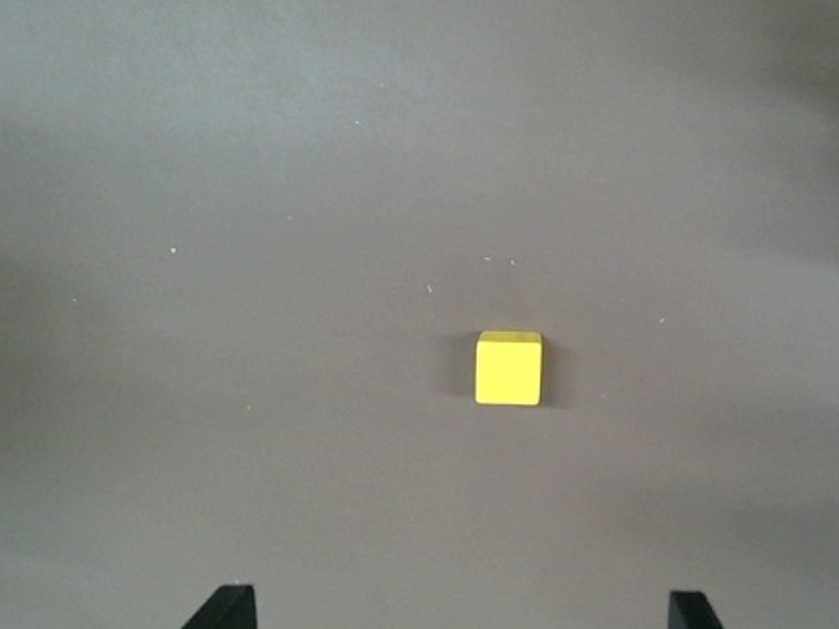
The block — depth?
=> Maybe 54.3 centimeters.
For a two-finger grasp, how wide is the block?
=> I'd say 5.3 centimeters.
